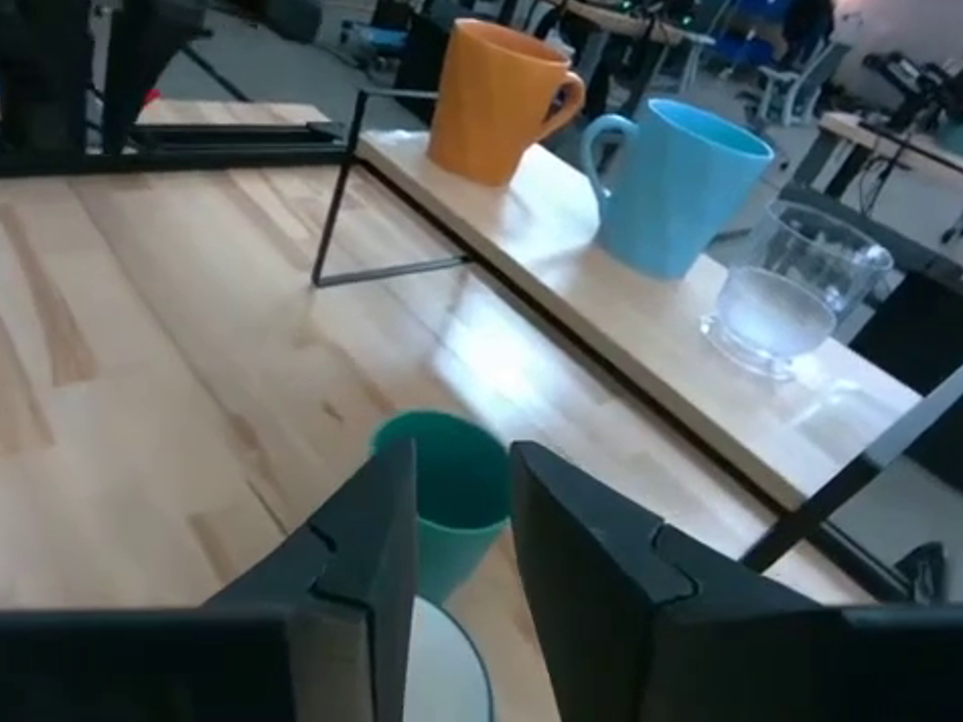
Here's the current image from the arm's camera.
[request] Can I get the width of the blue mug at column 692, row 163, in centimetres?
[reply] Edge to edge, the blue mug at column 692, row 163 spans 11.4 cm.
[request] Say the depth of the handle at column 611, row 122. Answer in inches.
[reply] Looking through the camera, the handle at column 611, row 122 is about 17.2 in away.
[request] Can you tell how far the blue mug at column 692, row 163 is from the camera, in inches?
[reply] Measured from the camera, the blue mug at column 692, row 163 is 16.2 in away.
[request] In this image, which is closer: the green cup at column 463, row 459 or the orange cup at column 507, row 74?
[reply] Between the green cup at column 463, row 459 and the orange cup at column 507, row 74, the one more in the foreground is the green cup.
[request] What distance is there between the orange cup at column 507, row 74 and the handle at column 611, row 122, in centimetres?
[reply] The actual distance between the orange cup at column 507, row 74 and the handle at column 611, row 122 is close to 7.8 cm.
